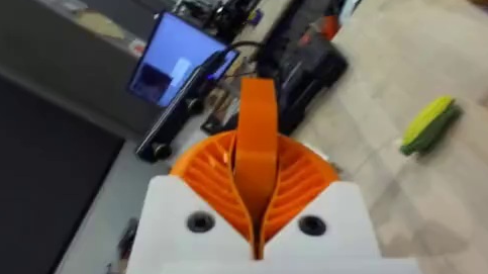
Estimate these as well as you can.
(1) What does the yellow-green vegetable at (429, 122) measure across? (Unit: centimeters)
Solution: 4.0 cm
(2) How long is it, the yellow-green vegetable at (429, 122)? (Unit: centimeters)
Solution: 9.1 cm
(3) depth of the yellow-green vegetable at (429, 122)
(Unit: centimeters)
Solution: 45.9 cm
